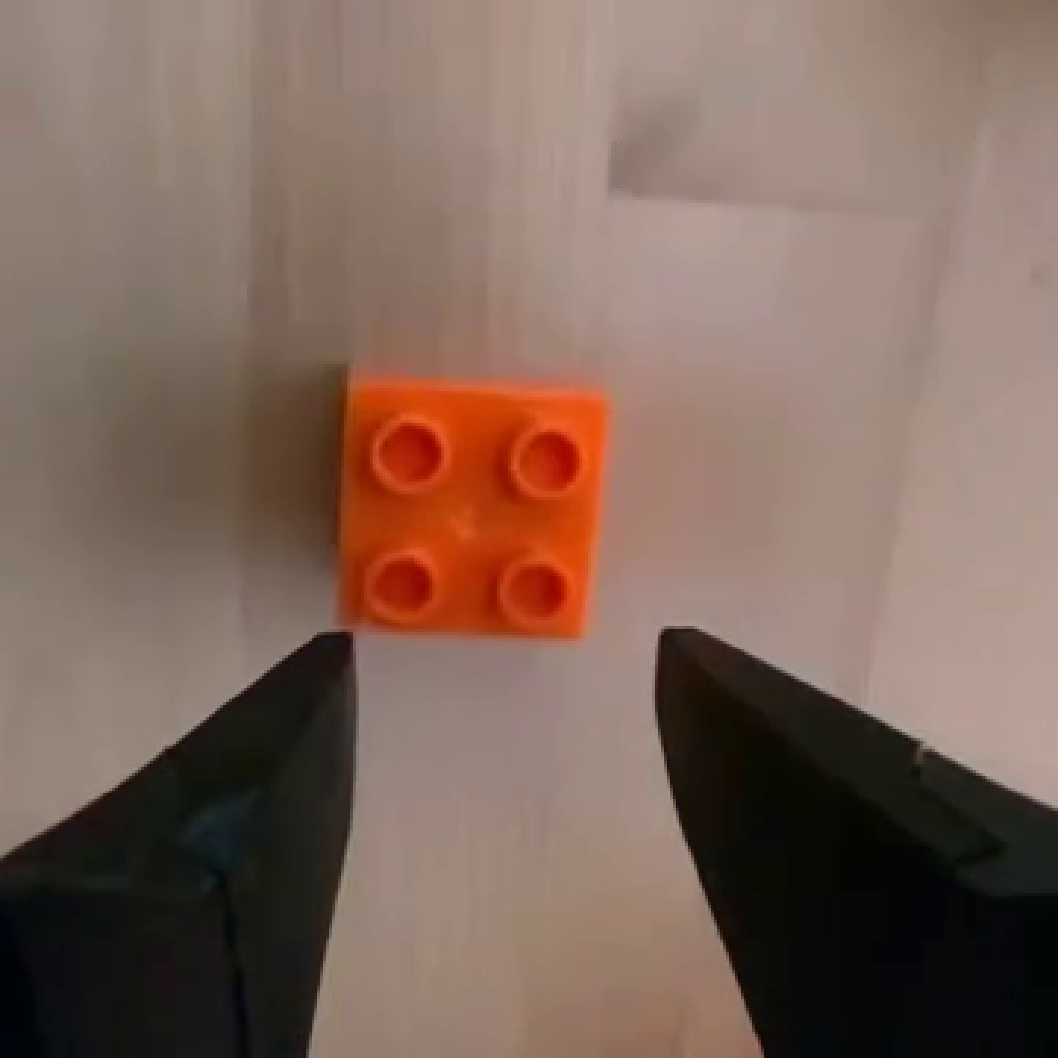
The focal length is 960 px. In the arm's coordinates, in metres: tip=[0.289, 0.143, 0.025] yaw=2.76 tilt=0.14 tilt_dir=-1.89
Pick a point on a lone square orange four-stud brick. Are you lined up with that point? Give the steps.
Lone square orange four-stud brick: pixel (471, 509)
Spot straight below the gripper: (495, 664)
Gap right in the image ~ -0.004 m
Gap up in the image ~ 0.020 m
Image right, in the arm's axes = (cos(yaw), sin(yaw)) = (cos(2.76), sin(2.76)) = (-0.928, 0.372)
Image up, in the arm's axes = (-sin(yaw), cos(yaw)) = (-0.372, -0.928)
Move = gap right * image right + gap up * image up = -0.004 * (-0.928, 0.372) + 0.020 * (-0.372, -0.928) = (-0.004, -0.020) m
Target = tip + move = (0.289, 0.143) + (-0.004, -0.020) = (0.285, 0.123) m
Length of the move = sqrt((-0.004)**2 + (-0.020)**2) = 0.02040 m
Lined up (within 0.02 m)? 0.02040 >= 0.02, so no
